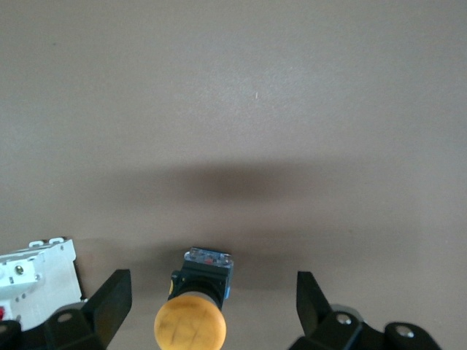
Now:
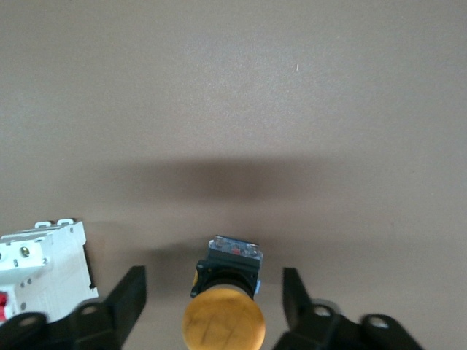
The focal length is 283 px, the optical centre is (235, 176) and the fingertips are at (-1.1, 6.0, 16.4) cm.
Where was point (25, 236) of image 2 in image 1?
[20, 256]
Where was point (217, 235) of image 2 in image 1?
[194, 246]
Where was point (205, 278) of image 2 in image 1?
[178, 287]
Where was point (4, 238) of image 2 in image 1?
[1, 258]
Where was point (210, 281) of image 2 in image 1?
[182, 289]
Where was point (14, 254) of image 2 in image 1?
[9, 272]
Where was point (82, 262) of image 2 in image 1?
[72, 277]
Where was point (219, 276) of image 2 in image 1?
[190, 285]
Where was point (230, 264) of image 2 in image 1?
[202, 273]
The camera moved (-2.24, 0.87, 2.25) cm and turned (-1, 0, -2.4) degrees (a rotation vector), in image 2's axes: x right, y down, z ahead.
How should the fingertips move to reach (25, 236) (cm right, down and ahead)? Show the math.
Match in image 1: (20, 256)
Lens distortion: small
With the camera's turn undone = (20, 256) rotated by (1, 0, 2.4) degrees = (18, 242)
Disparity in x = 18 - 25 = -7 px, too small to triangulate
Depth by eye: about 17.3 cm
Right of the camera: about -13.0 cm
Down from the camera: about 3.7 cm
Offset = (right, down, depth) - fingertips = (-13.0, 3.7, 17.3) - (-1.1, 6.0, 16.4) = (-11.9, -2.3, 0.9) cm
Between the fingers? no
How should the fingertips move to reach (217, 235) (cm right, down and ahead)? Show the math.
Match in image 1: (194, 246)
Lens distortion: small
With the camera's turn undone = (194, 246) rotated by (1, 0, 2.4) degrees = (191, 239)
Disparity in x = 191 - 217 = -26 px
Pixels from centre = 191 - 235 = -44 px
Depth = (focal length * move right - pixels from centre * move ahead) / disparity = (283 * (-2.24) - (-44) * 2.25) / (-26) = (-633.92 - (-99)) / (-26) = -534.92 / (-26) = 20.6 cm
Right of the camera = (x - centre x) * depth / focal length = (217 - 235) * 20.6 / 283 = -1.3 cm
Down from the camera = (y - centre y) * depth / focal length = (235 - 176) * 20.6 / 283 = 4.3 cm
Offset = (right, down, depth) - fingertips = (-1.3, 4.3, 20.6) - (-1.1, 6.0, 16.4) = (-0.2, -1.7, 4.2) cm
Between the fingers? no
